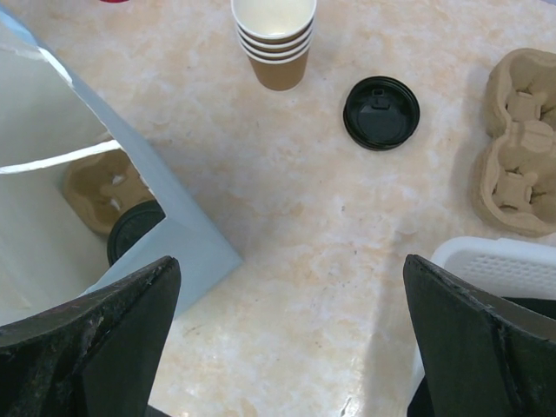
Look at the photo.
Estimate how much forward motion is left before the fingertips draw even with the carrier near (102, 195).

around 235 mm

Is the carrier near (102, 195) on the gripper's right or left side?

left

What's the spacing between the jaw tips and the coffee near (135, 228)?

around 242 mm

